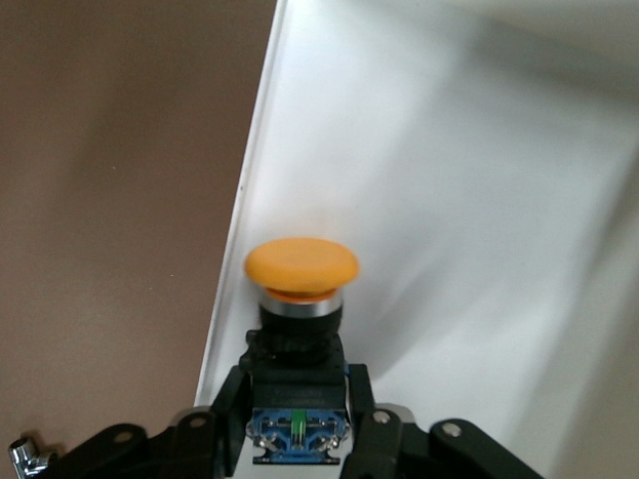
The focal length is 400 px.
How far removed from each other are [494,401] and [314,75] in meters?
0.167

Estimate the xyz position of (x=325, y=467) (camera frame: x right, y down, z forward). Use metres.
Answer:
(0.002, 0.090, 0.156)

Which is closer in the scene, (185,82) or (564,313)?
(564,313)

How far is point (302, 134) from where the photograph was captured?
14.6 centimetres

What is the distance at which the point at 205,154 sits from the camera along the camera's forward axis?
1.154 feet

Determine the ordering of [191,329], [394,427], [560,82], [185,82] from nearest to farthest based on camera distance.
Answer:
[394,427] → [560,82] → [185,82] → [191,329]

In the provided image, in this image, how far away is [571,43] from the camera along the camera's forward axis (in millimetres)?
140

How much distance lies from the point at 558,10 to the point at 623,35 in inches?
1.02

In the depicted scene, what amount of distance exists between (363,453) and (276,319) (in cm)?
5.5

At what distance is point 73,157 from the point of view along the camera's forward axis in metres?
0.347

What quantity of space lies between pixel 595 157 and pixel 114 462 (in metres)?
0.189

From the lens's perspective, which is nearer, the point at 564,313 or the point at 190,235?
the point at 564,313

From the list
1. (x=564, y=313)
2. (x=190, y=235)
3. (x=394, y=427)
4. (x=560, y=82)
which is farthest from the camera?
(x=190, y=235)

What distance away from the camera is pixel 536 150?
0.494 ft

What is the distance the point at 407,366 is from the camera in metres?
0.181

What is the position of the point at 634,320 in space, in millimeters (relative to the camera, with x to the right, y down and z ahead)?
(141, 36, 174)

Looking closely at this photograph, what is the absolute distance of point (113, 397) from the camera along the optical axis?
0.412 metres

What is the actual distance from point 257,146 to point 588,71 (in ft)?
0.408

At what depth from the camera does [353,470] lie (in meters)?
0.087

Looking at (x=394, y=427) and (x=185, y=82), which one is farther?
(x=185, y=82)

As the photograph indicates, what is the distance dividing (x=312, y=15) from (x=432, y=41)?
43 millimetres

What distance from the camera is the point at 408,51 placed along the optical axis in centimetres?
14.0

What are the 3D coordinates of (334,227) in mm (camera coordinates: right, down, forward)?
(6, -5, 158)
